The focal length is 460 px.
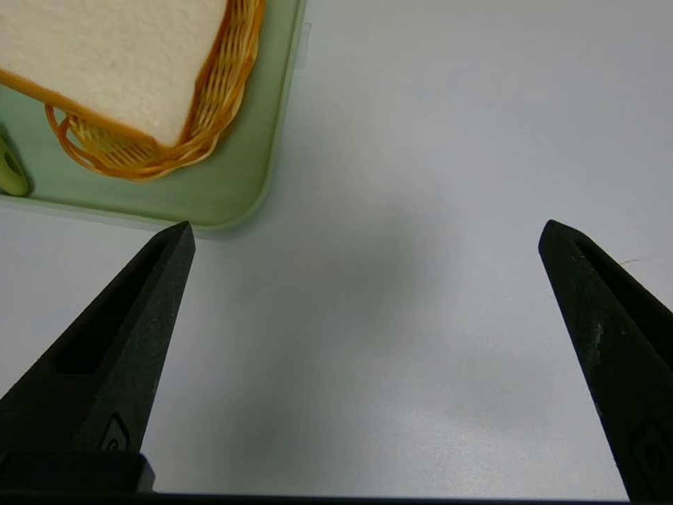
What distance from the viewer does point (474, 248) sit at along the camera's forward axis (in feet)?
0.814

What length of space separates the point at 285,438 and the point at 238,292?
0.083 m

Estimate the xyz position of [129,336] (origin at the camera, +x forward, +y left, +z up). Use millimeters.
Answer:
(80, 37, -15)

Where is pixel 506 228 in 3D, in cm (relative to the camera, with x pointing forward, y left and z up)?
(24.8, -9.2, 1.3)

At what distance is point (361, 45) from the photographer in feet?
0.888

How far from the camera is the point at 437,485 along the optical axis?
0.232 m

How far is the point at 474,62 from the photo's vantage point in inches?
10.37

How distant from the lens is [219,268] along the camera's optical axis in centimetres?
25.9

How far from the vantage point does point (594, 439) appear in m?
0.229

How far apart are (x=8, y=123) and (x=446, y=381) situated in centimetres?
30.9

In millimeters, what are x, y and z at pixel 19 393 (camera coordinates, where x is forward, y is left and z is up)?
(67, 48, -21)

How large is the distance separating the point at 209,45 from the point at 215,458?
0.219 m

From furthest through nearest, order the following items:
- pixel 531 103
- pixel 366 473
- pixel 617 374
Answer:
pixel 531 103 → pixel 366 473 → pixel 617 374

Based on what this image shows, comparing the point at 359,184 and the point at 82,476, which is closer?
the point at 82,476

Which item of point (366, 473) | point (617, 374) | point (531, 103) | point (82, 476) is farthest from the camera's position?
point (531, 103)

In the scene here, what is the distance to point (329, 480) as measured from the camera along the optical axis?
237 millimetres

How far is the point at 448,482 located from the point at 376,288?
0.105 meters

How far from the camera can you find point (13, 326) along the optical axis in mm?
265

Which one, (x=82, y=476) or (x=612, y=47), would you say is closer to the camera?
(x=82, y=476)

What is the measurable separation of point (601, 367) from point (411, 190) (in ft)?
0.574

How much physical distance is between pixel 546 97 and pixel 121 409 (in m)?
0.263

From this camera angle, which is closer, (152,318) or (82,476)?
(82,476)

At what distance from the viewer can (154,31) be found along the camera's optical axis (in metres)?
0.222
